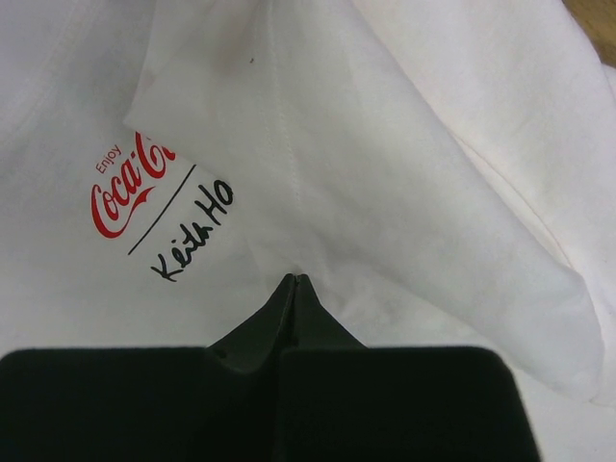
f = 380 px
<question>How far back from the lens is the small red script logo at (x=123, y=191)?</question>
<answer>Roughly 5.7 in</answer>
<question>How far back from the lens is pixel (x=0, y=287)?</question>
<answer>Roughly 5.9 in</answer>
<question>How far back from the lens is pixel (x=530, y=63)?</question>
<answer>Roughly 5.6 in</answer>
<question>How far back from the lens is pixel (x=589, y=136)?</question>
<answer>Roughly 5.8 in</answer>
